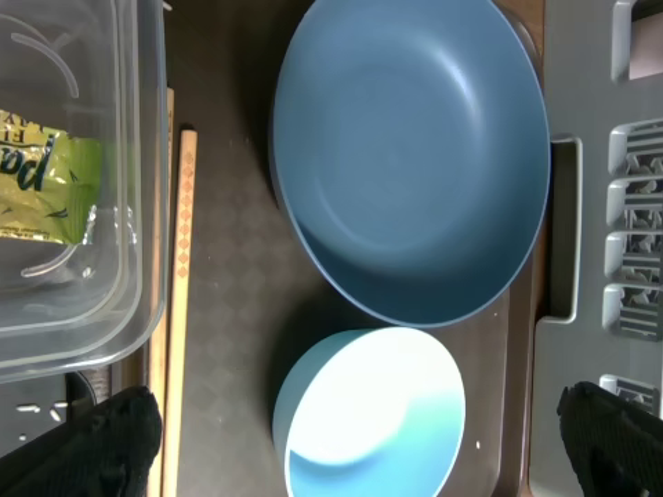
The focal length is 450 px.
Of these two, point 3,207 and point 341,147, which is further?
point 341,147

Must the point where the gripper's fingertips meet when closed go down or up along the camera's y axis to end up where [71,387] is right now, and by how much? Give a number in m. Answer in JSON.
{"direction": "down", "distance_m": 0.029}

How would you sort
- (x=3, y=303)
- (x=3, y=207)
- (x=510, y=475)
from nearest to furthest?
(x=3, y=207)
(x=3, y=303)
(x=510, y=475)

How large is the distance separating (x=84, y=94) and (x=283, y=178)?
100 mm

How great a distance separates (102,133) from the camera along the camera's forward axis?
20.4 cm

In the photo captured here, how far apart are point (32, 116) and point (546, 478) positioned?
0.438 m

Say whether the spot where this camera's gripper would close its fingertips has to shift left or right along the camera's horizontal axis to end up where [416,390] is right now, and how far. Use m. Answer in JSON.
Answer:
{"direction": "right", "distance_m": 0.051}

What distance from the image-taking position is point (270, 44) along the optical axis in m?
0.248

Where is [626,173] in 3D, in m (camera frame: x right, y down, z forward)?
(0.222, -0.057, 0.322)

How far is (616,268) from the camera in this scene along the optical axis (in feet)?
1.079

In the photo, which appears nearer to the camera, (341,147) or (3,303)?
(3,303)

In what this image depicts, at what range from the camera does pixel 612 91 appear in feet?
1.064

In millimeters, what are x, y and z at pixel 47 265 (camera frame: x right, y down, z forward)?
(-123, 7, 200)

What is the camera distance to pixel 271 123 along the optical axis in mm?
209

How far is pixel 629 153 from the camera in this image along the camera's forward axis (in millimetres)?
321

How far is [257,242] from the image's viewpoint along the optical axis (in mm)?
250

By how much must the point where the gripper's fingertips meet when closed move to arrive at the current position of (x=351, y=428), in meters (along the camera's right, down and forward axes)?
(0.008, 0.080, 0.187)

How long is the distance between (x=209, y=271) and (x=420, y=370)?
0.142 m

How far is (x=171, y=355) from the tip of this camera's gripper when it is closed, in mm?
155

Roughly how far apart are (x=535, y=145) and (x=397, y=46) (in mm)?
114

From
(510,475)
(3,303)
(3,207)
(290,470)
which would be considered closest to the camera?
(3,207)

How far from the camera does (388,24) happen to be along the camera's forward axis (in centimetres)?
27.3

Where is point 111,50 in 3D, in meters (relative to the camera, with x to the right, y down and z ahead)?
(-0.098, -0.089, 0.205)

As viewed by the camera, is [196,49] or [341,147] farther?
[341,147]

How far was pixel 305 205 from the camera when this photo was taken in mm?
263

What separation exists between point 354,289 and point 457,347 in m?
0.125

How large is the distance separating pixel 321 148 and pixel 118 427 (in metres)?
0.210
